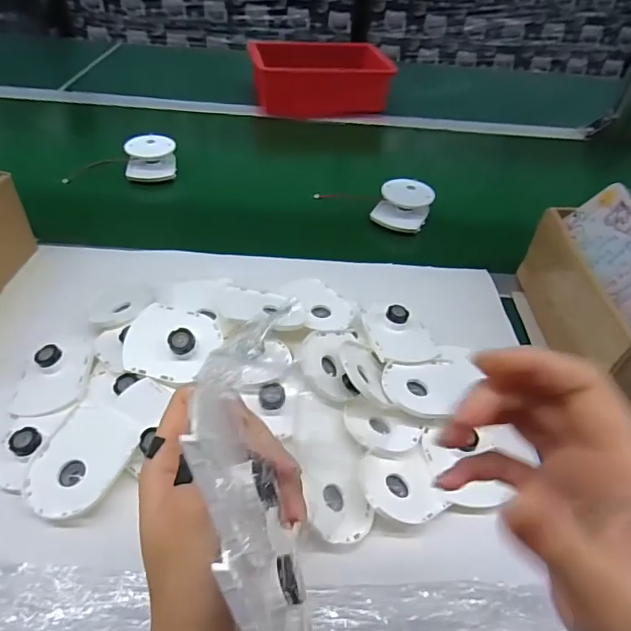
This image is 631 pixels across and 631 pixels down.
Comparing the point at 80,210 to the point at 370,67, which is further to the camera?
the point at 370,67

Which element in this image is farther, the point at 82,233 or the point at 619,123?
the point at 619,123

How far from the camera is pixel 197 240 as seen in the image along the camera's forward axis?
0.752 meters

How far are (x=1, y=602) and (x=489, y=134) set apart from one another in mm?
909

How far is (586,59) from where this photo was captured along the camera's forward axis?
2154 mm

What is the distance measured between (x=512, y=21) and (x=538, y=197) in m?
1.636

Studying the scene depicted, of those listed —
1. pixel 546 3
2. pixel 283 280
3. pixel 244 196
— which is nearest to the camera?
pixel 283 280

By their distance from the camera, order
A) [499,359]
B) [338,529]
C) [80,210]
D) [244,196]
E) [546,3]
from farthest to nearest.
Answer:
[546,3] > [244,196] > [80,210] > [338,529] > [499,359]

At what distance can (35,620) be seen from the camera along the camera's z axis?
0.881 feet

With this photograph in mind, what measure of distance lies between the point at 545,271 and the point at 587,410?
338mm

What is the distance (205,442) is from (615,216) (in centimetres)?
41.9

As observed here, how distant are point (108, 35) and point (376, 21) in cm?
118.3

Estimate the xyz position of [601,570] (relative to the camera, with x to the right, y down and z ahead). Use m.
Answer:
(0.078, 0.070, 0.132)

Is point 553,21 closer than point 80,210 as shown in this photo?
No

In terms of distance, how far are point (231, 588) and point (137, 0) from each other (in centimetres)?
246.2

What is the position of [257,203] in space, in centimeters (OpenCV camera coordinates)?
(-9.3, -18.0, 77.2)

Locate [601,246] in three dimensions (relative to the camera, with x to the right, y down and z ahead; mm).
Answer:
(251, -60, 424)

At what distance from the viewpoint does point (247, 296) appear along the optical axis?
41.6 centimetres

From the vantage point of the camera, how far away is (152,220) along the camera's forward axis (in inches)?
27.89

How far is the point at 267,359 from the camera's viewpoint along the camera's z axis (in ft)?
1.222

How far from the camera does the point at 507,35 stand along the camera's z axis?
212.0 cm

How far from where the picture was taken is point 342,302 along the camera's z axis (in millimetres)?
443

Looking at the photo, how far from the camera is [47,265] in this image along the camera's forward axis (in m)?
0.498
